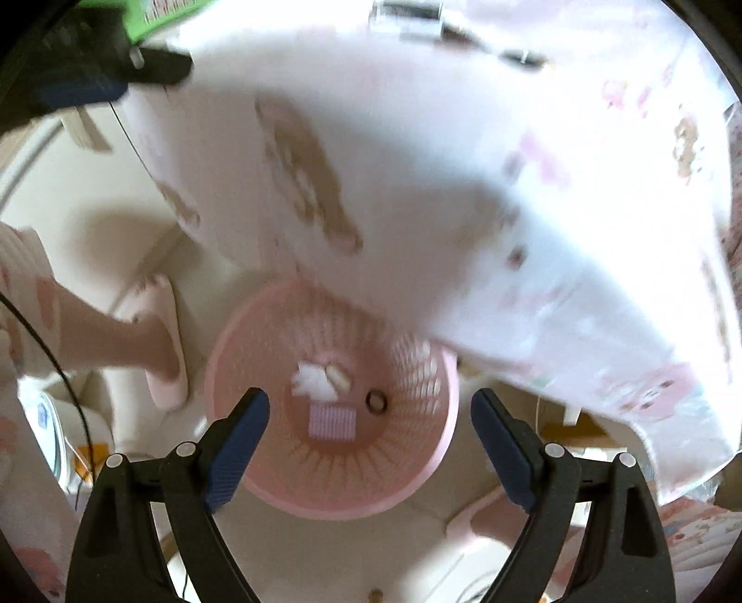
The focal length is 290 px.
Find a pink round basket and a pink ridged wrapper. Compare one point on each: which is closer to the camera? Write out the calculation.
Pink round basket: at (418, 483), depth ≈ 21.3 cm
Pink ridged wrapper: at (332, 420), depth ≈ 41.3 cm
Depths: 21.3 < 41.3
Closer to the camera: pink round basket
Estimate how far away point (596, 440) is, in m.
0.296
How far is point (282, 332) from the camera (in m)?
0.339
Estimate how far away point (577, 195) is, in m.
0.070
